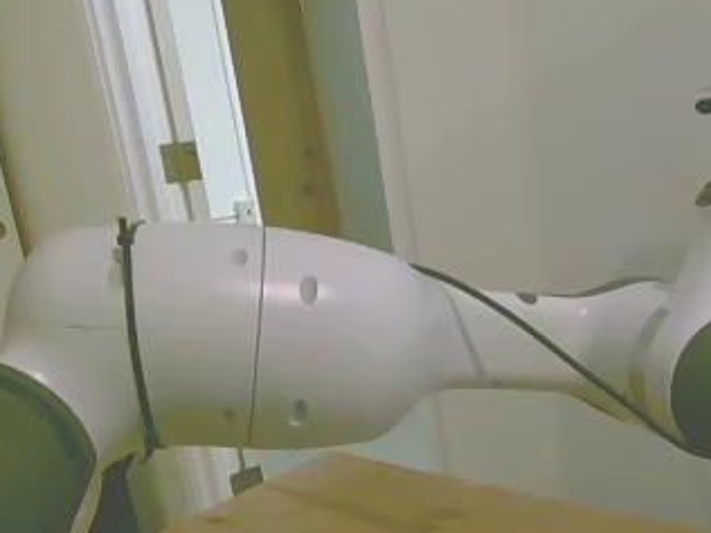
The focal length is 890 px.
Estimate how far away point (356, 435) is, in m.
0.426
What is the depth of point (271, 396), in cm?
39.3
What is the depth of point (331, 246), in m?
0.416
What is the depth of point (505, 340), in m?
0.545
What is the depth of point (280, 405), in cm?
39.7
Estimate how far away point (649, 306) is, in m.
0.524
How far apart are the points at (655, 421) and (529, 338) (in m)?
0.098
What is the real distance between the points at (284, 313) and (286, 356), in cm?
1.9
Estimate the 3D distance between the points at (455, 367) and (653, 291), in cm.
13.2
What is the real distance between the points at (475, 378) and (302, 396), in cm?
16.6
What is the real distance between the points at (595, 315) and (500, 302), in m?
0.065
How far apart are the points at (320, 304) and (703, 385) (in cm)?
20.2
